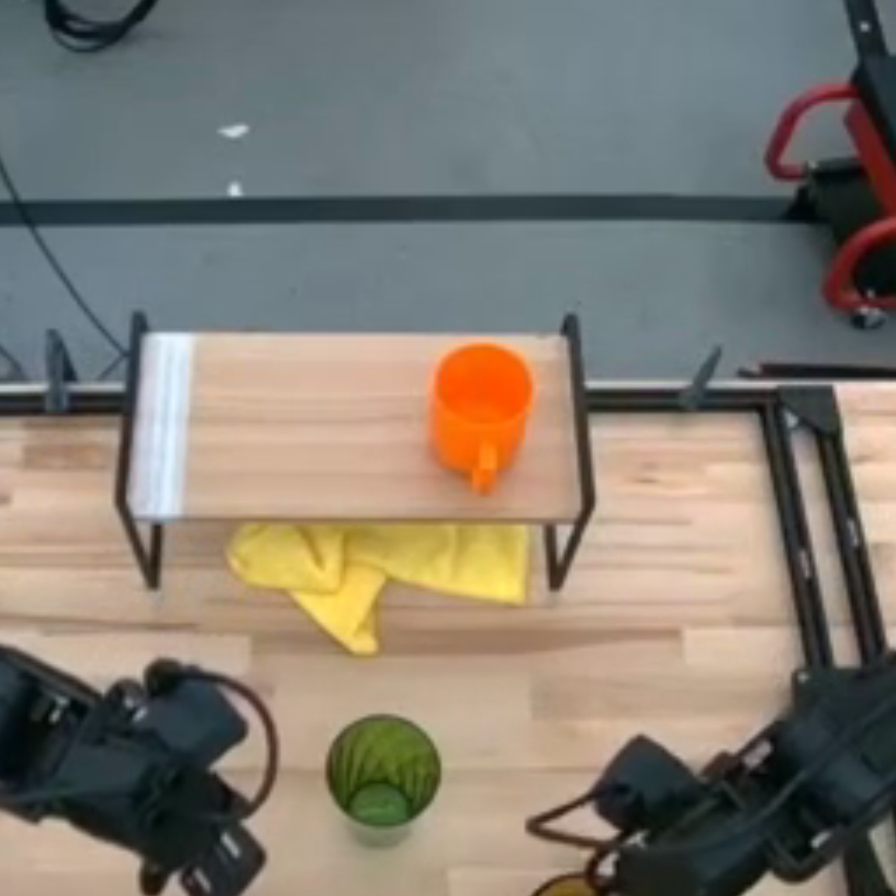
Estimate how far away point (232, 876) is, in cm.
67.7
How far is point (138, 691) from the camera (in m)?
0.775
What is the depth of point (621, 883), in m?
0.758
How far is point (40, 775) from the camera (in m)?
0.608
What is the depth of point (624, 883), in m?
0.757
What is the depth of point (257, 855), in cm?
68.1
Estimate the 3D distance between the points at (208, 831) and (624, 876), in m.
0.288
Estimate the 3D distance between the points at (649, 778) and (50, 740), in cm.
41.1
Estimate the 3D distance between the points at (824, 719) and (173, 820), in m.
0.378
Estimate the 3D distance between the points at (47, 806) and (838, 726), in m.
0.460
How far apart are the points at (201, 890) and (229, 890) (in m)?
0.017
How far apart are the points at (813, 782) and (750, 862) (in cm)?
6.3
